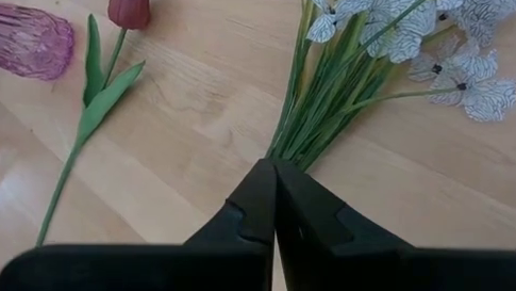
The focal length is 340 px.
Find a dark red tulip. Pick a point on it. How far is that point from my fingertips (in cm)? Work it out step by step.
Where the fingertips would meet: pixel (276, 170), depth ≈ 10.9 cm
Dark red tulip: pixel (130, 2), depth ≈ 26.4 cm
Ahead = object depth - fingertip depth = 26.4 - 10.9 = 15.5 cm
Right of the fingertips ≈ -9.8 cm
Down from the fingertips ≈ -10.3 cm
Straight-line distance = √(ahead² + right² + down²) = √(15.5² + (-9.8)² + (-10.3)²) = 21.0 cm
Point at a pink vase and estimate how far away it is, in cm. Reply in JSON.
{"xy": [14, 35], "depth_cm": 30.0}
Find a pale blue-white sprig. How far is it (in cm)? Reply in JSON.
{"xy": [333, 18], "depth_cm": 15.8}
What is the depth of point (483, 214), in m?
0.159
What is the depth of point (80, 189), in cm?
30.5
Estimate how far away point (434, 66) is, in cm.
16.8
